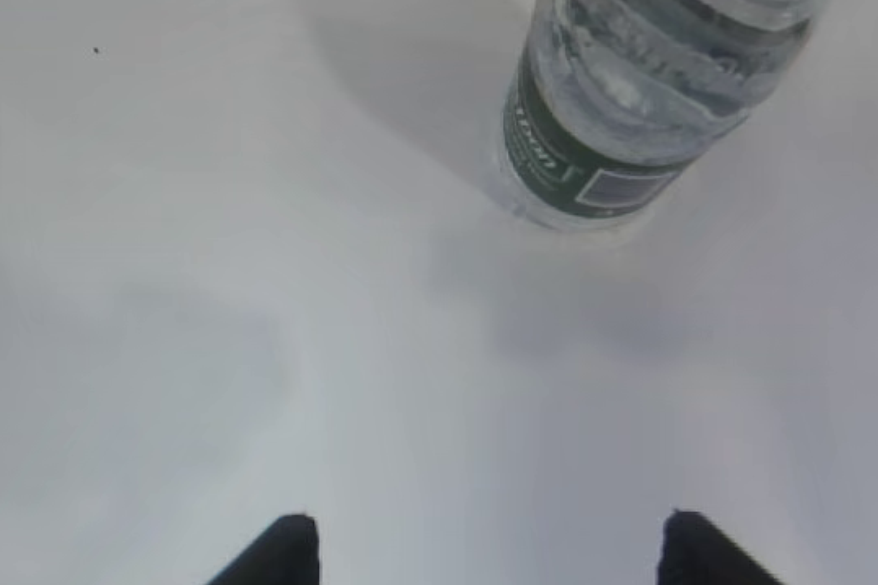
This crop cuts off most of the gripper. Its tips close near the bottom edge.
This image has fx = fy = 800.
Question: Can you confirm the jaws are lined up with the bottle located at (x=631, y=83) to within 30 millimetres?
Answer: No.

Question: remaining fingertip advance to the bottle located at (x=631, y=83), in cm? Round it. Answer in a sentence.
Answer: Depth-wise, along the approach, the bottle located at (x=631, y=83) lies in front of the fingers by 8 centimetres.

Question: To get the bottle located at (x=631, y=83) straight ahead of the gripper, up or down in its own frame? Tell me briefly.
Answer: You'd move up.

